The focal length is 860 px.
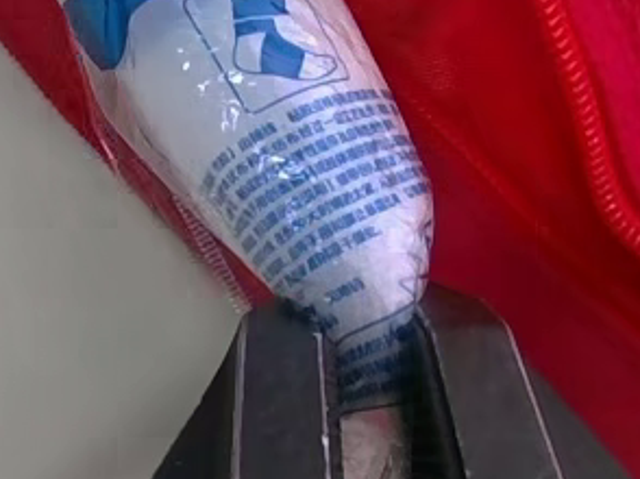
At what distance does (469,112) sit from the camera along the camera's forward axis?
0.101 m

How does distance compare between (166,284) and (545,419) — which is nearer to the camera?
(545,419)

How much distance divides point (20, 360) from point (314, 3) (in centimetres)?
5.5

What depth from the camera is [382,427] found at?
3.30 inches

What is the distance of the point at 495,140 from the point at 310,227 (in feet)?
0.093

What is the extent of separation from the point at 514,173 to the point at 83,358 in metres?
0.056

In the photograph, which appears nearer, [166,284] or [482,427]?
[482,427]

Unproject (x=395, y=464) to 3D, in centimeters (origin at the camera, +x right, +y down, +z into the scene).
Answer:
(0.7, 2.2, 8.5)

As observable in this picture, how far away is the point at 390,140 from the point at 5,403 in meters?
0.056

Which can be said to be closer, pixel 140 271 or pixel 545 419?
pixel 545 419

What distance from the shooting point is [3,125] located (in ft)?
0.350

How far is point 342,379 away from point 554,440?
23mm

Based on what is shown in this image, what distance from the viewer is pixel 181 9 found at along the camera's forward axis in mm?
89

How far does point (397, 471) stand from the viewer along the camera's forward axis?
85mm

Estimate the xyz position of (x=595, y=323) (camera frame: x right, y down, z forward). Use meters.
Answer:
(0.031, 0.009, 0.097)

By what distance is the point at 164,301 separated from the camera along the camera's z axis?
0.105 metres

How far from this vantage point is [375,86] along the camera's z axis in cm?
9.1

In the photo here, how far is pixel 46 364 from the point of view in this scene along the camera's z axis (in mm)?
101

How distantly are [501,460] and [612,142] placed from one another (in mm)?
43

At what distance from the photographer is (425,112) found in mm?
103

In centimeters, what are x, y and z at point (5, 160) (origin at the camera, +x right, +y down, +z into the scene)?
(-4.0, -1.0, 10.6)
